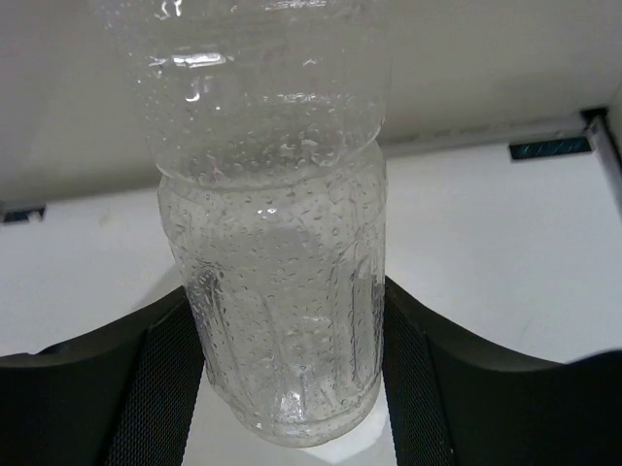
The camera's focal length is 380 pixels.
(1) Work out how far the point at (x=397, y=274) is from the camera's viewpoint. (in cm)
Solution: 54.0
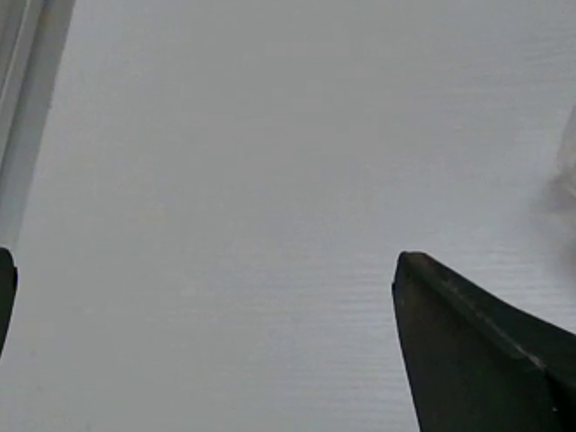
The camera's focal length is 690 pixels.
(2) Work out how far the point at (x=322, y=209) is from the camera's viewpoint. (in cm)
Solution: 35.3
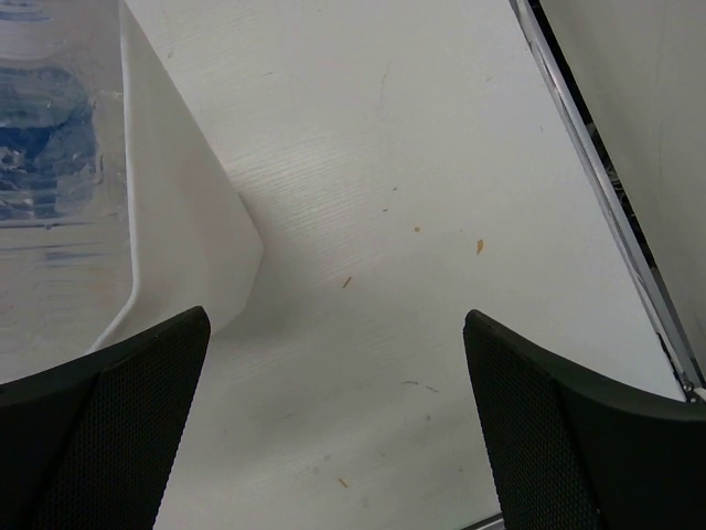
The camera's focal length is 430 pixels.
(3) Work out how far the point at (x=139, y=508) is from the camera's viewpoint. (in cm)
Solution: 10.5
